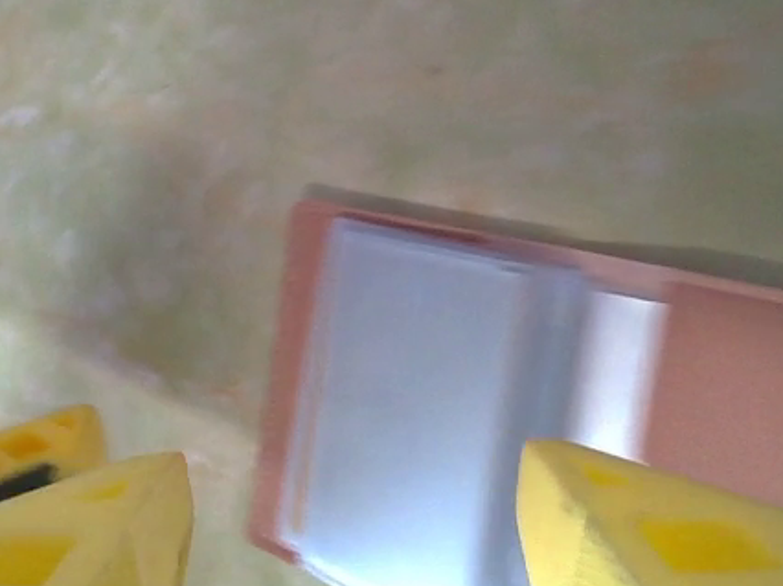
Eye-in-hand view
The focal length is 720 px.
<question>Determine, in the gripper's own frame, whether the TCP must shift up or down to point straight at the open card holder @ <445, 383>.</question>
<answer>down</answer>
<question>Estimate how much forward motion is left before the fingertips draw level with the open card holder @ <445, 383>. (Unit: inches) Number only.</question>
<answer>3.0</answer>
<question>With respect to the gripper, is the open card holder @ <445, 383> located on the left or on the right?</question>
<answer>right</answer>
